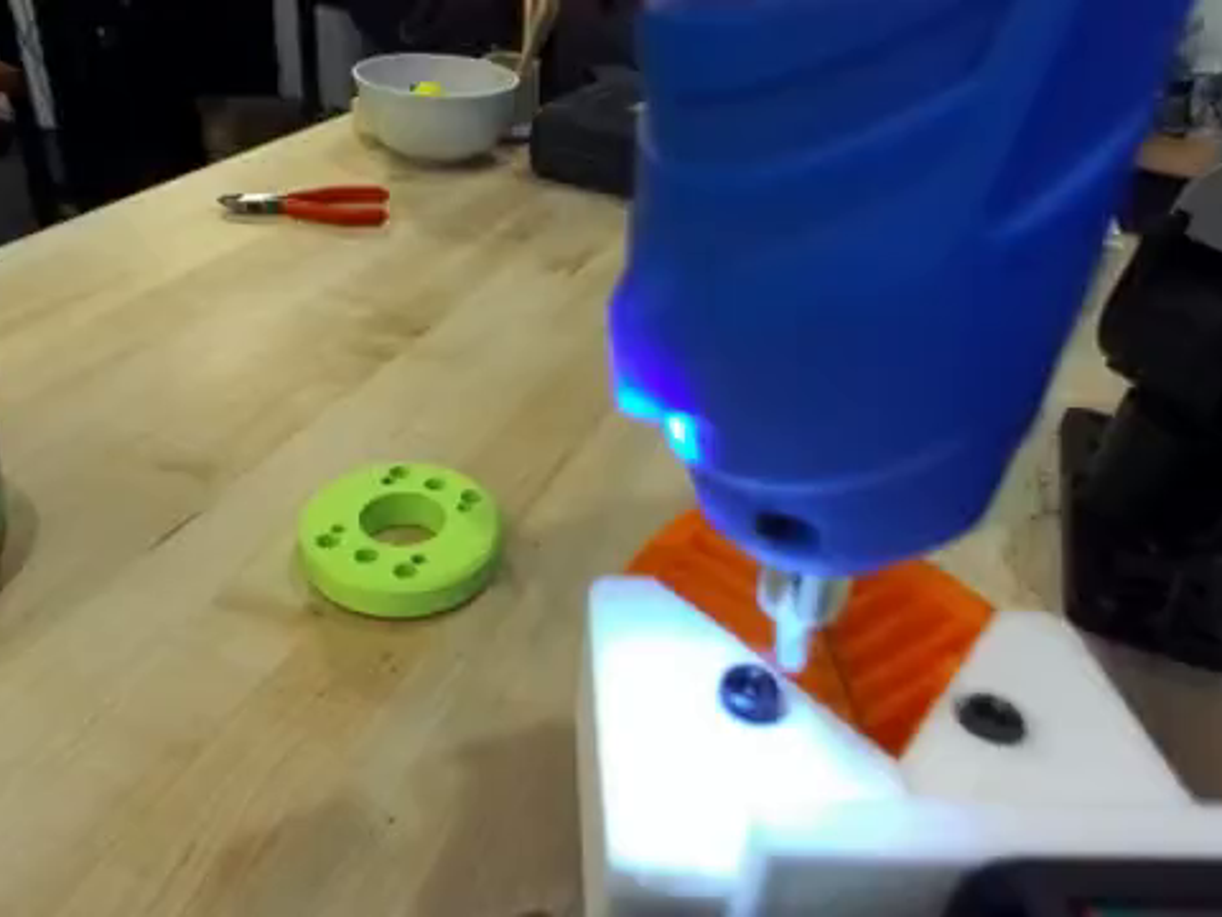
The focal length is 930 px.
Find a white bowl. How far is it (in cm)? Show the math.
Position in the image: (441, 128)
Endpoints: (360, 108), (512, 108)
Apparent span = 512 - 360 = 152 px
Real span: about 13.7 cm
Depth = focal length * real span / apparent span = 930 * 13.7 / 152 = 83.8 cm
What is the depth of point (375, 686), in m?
0.358
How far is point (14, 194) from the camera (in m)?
2.860
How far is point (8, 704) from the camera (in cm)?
33.9
